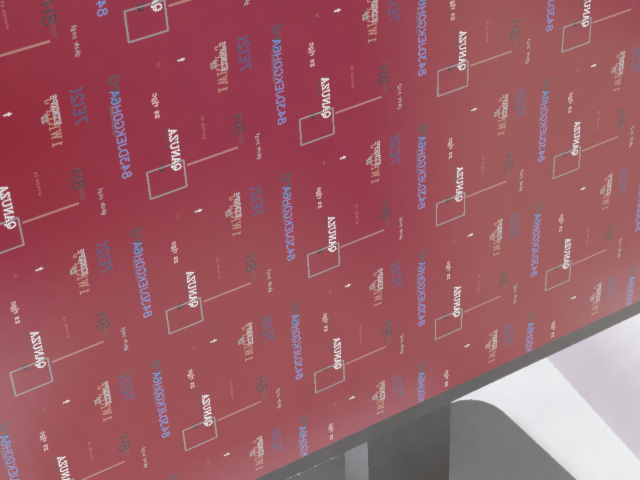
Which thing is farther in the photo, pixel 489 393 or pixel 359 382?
pixel 489 393

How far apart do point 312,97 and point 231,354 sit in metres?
0.130

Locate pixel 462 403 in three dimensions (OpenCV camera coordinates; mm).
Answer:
(93, 106, 885)

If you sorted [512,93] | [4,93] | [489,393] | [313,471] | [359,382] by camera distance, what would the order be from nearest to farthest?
[4,93]
[512,93]
[359,382]
[313,471]
[489,393]

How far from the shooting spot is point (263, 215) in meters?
0.600

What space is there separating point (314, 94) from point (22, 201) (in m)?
0.133

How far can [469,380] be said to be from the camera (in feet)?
2.424

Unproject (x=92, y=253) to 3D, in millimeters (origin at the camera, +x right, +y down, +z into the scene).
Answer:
(-94, 6, 560)

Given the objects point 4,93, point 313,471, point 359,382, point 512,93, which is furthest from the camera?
point 313,471

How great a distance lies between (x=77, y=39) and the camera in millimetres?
507

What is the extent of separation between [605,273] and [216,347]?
24.6cm

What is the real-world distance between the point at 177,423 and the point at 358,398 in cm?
10.6

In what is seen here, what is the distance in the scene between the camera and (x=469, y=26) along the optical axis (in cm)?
60.9

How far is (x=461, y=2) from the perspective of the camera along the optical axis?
0.600 meters

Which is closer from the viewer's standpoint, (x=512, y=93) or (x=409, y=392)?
(x=512, y=93)

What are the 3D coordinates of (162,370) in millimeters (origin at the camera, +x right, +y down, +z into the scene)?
(-71, 59, 614)

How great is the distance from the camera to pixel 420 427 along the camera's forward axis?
2.468 feet

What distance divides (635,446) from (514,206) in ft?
2.039

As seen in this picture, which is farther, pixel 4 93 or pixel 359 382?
pixel 359 382

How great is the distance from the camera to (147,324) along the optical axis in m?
0.595

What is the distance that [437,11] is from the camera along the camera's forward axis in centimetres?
59.5

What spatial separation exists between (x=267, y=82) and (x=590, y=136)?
0.669 feet

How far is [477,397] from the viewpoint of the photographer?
90.4 cm
